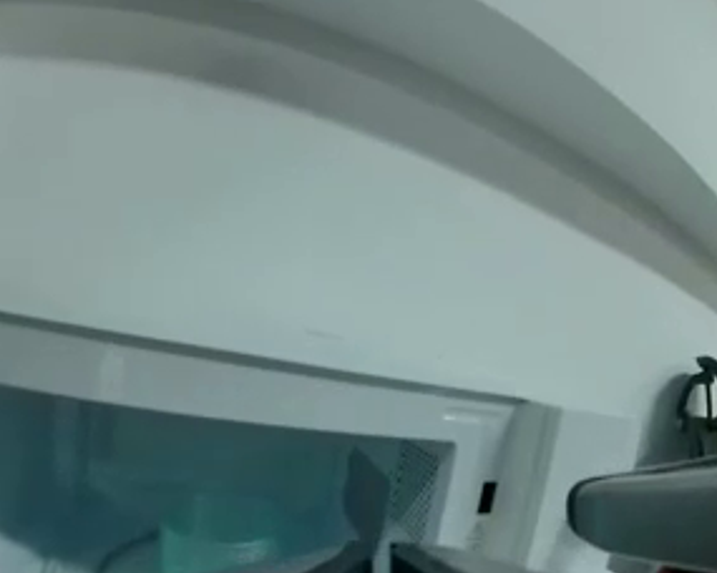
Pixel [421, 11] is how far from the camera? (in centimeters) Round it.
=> Maybe 45 centimeters.
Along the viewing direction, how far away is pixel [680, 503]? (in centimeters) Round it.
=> The depth is 7 centimeters.
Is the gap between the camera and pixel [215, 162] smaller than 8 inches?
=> nope
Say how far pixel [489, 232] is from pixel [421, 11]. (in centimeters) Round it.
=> Looks like 32 centimeters.
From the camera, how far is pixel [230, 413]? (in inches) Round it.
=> I'd say 6 inches.
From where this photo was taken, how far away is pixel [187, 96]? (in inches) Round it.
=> Estimated at 18 inches.
